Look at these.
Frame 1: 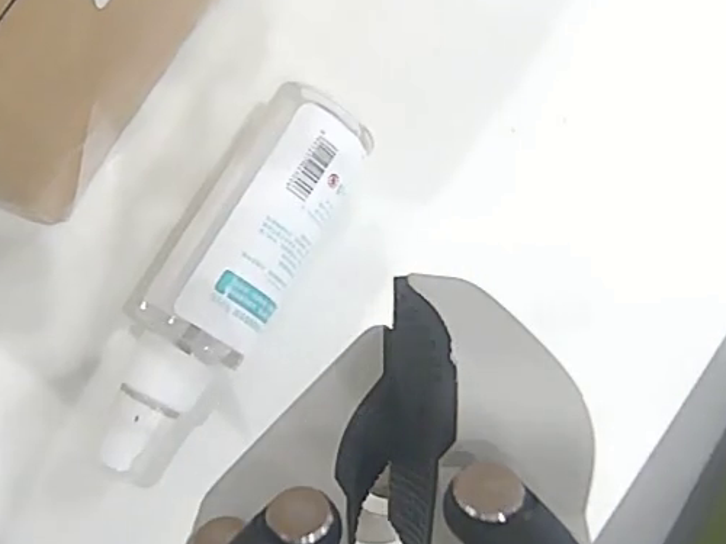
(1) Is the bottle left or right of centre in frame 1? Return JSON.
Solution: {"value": "left"}
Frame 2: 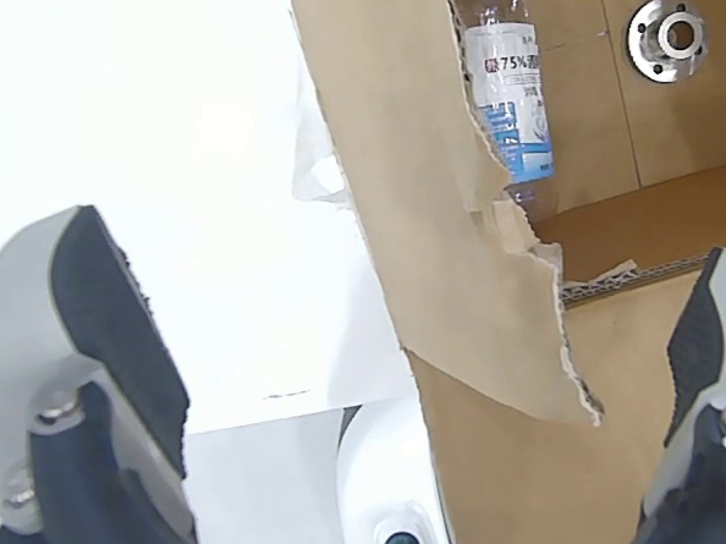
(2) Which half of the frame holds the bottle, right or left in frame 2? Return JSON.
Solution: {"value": "right"}
